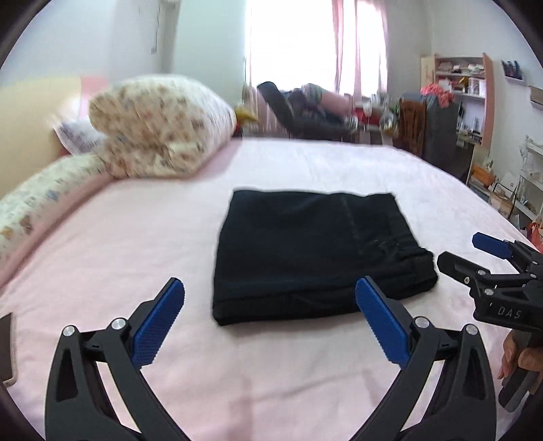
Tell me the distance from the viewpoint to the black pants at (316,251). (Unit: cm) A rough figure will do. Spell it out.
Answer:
Twenty-five centimetres
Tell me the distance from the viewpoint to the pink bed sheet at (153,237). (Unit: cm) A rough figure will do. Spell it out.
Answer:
Thirty-three centimetres
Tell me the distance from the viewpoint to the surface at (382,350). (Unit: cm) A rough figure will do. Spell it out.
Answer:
Sixteen centimetres
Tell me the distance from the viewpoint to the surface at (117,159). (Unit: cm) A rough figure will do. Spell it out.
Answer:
Fifty-five centimetres
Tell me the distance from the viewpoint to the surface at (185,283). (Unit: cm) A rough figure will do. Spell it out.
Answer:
Twenty-five centimetres
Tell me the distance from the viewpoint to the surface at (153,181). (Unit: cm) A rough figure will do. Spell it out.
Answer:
Fifty-seven centimetres
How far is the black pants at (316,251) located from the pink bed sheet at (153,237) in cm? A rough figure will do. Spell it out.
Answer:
Twenty-eight centimetres
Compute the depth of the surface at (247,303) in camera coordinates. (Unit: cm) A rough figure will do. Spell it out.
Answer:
Nineteen centimetres
